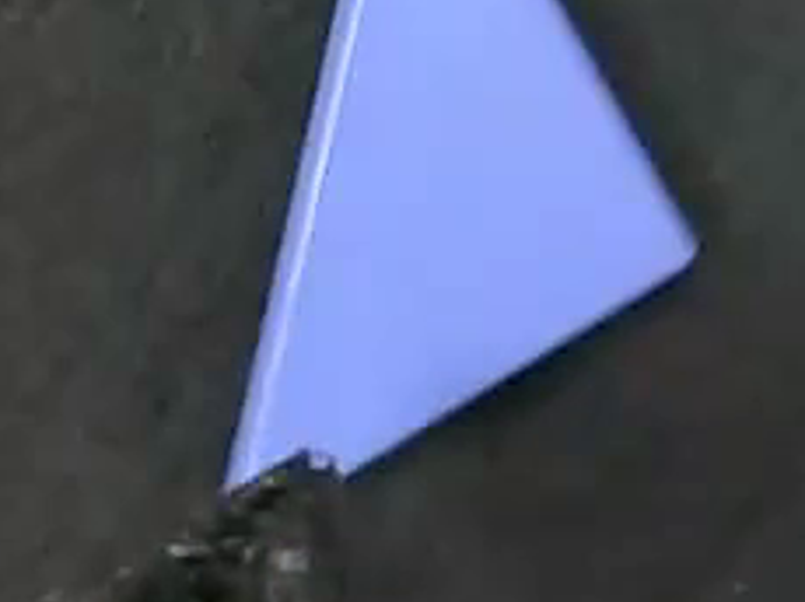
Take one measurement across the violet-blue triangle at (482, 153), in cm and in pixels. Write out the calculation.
Real size ~ 3.3 cm
Endpoints: (310, 114), (672, 197)
Size in the image = sqrt((672 - 310)**2 + (197 - 114)**2) = 371 px
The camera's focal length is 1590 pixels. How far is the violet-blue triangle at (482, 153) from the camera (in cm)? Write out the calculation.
Depth = focal length * real size / size in the image = 1590 * 3.3 / 371 = 14.1 cm
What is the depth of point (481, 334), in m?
0.14
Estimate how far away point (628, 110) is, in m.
0.15
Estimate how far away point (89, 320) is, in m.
0.14
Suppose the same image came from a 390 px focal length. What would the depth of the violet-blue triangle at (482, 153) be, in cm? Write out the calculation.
Depth = focal length * real size / size in the image = 390 * 3.3 / 371 = 3.5 cm
